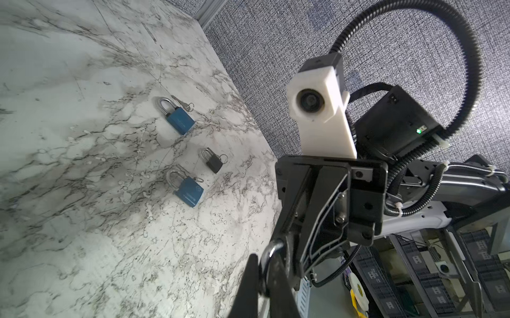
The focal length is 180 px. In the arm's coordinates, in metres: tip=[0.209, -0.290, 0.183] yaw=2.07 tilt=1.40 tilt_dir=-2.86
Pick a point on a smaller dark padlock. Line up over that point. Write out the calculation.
Smaller dark padlock: pixel (214, 163)
Going straight down, the gripper lands at: (112, 314)
Offset right in the picture: about 0.058 m
Offset up in the picture: about 0.236 m
Picture right, in the arm's axes = (cos(yaw), sin(yaw)) = (cos(2.07), sin(2.07)) = (-0.479, 0.878)
Picture up, in the arm's axes = (-sin(yaw), cos(yaw)) = (-0.878, -0.479)
Move = offset right * picture right + offset up * picture up = 0.058 * (-0.479, 0.878) + 0.236 * (-0.878, -0.479) = (-0.235, -0.062) m
New position = tip + move = (0.209, -0.290) + (-0.235, -0.062) = (-0.026, -0.352) m
Distance to move = sqrt((-0.235)^2 + (-0.062)^2) = 0.243 m
Already lined up (within 0.02 m)? 0.243 >= 0.02, so no
